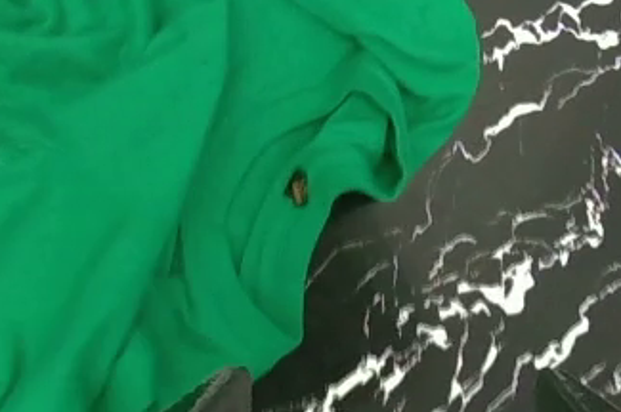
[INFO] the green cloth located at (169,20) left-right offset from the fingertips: left: 4.4 inches
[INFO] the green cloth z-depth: 14.5 inches
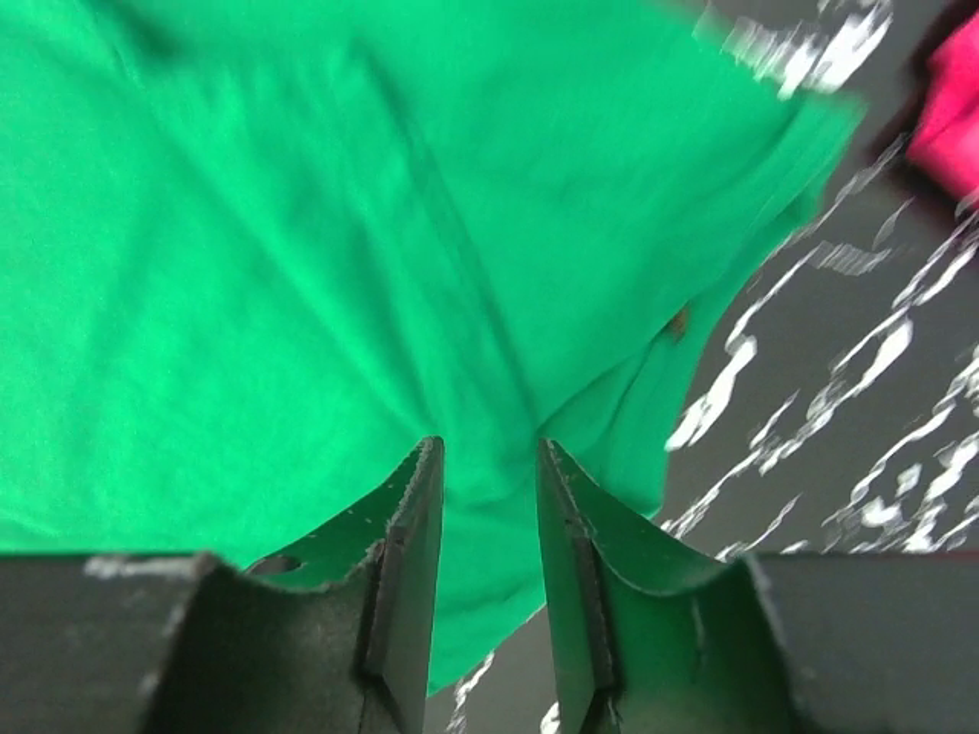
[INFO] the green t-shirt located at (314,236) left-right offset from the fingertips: left: 2.3 inches
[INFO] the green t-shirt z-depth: 8.0 inches
